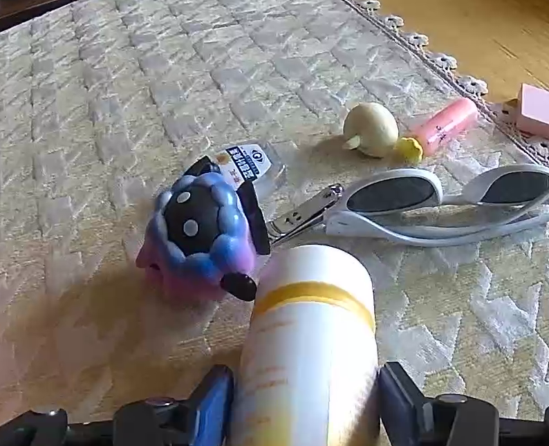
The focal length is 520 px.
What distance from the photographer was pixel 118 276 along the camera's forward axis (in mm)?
236

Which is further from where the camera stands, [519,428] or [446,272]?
[446,272]

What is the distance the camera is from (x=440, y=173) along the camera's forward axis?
0.270m

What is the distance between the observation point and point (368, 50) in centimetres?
36.1

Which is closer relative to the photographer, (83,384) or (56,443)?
(56,443)

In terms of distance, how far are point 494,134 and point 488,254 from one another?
95 mm

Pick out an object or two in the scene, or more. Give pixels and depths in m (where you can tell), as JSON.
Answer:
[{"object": "white-and-yellow bottle", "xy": [308, 345], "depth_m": 0.130}, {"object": "white sunglasses", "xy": [450, 207]}]

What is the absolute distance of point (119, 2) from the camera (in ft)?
1.479

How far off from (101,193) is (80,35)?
21.2 centimetres

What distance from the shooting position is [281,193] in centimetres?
26.5

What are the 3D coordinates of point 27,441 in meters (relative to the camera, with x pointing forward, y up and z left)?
(0.079, -0.038, 0.045)

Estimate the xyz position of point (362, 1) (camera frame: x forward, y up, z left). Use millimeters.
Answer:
(417, 192, -74)

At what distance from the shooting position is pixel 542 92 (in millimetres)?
301

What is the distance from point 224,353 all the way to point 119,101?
0.204 metres

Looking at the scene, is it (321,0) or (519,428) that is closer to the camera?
(519,428)

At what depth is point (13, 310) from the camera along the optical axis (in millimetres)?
227

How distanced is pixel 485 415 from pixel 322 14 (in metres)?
0.377

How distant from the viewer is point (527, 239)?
0.771ft
